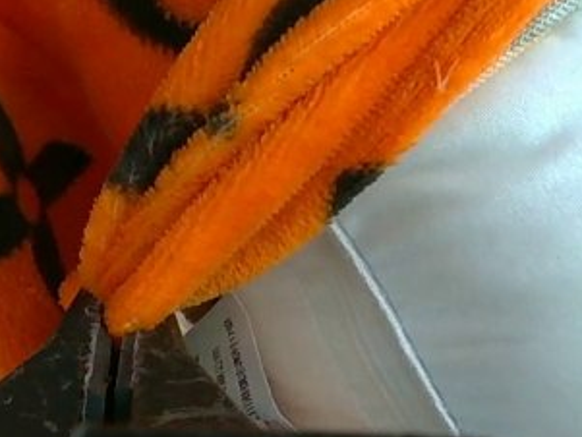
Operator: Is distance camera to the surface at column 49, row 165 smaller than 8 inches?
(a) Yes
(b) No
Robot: (a) Yes
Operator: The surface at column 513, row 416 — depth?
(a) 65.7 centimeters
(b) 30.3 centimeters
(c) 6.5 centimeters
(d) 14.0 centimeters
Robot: (d) 14.0 centimeters
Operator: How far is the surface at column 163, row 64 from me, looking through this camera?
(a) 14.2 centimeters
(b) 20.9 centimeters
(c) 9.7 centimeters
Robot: (a) 14.2 centimeters
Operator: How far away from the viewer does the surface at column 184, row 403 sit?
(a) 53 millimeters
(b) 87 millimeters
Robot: (b) 87 millimeters
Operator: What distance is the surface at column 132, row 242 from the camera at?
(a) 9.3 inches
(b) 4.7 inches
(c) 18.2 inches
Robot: (b) 4.7 inches
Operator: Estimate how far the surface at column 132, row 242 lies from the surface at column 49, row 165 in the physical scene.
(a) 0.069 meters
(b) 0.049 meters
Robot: (b) 0.049 meters
